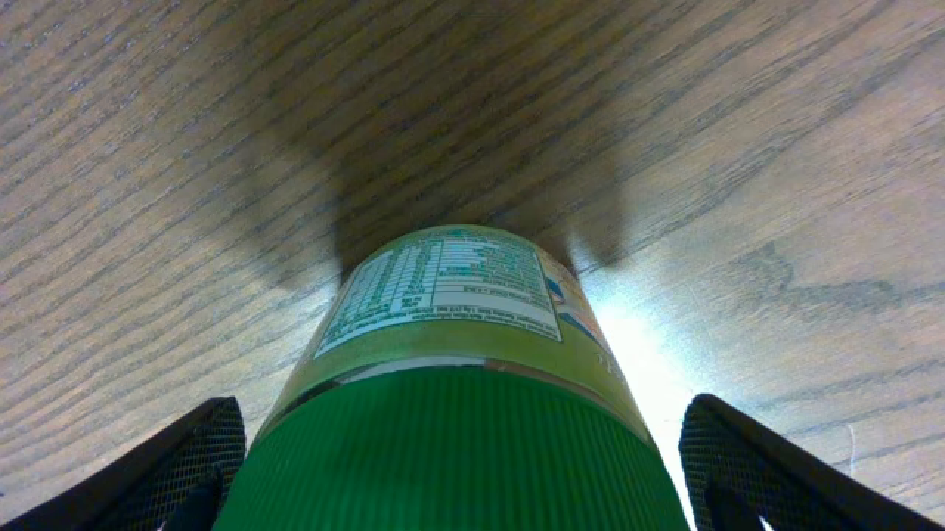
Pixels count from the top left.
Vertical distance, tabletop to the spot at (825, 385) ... 0.0 cm
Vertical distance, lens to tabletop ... 11.2 cm
